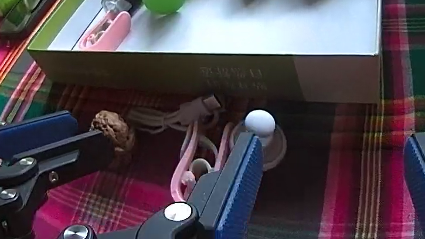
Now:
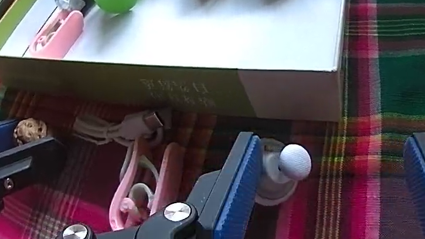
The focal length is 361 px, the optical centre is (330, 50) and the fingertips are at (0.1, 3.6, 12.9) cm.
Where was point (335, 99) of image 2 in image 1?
[375, 84]
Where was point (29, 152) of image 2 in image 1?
[75, 145]
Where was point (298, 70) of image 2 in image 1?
[346, 55]
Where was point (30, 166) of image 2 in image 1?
[77, 159]
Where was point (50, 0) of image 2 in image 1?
[96, 2]
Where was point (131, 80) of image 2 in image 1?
[188, 68]
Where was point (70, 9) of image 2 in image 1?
[117, 10]
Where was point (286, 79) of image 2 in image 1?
[335, 63]
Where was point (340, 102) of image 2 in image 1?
[378, 87]
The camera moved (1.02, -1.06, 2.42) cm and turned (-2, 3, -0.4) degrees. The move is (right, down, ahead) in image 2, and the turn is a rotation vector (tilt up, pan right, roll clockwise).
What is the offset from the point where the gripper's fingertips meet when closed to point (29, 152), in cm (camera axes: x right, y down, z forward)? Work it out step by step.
In image 1: (75, 145)
Lens distortion: too large to triangulate
Depth by eye: about 11.6 cm
Right of the camera: about -13.6 cm
Down from the camera: about 4.6 cm
From the fingertips = (right, down, depth) - fingertips = (-13.6, 4.6, 11.6) - (0.1, 3.6, 12.9) = (-13.7, 1.0, -1.3) cm
If I closed now, would that point be between the fingertips? no
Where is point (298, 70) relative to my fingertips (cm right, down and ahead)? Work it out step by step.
In image 1: (346, 55)
Lens distortion: small
Corrected for the turn = (346, 55) rotated by (2, -3, 0.4) degrees = (327, 42)
Parallax in x = 327 - 298 = 29 px
Pixels from centre = 327 - 330 = -3 px
Depth = (focal length * move right - pixels from centre * move ahead) / parallax = (361 * 1.02 - (-3) * 2.42) / 29 = (368.22 - (-7.26)) / 29 = 375.48 / 29 = 12.9 cm
Right of the camera = (x - centre x) * depth / focal length = (298 - 330) * 12.9 / 361 = -1.1 cm
Down from the camera = (y - centre y) * depth / focal length = (70 - 50) * 12.9 / 361 = 0.7 cm
From the fingertips = (right, down, depth) - fingertips = (-1.1, 0.7, 12.9) - (0.1, 3.6, 12.9) = (-1.2, -2.9, 0.0) cm
If I closed now, would that point be between the fingertips? no
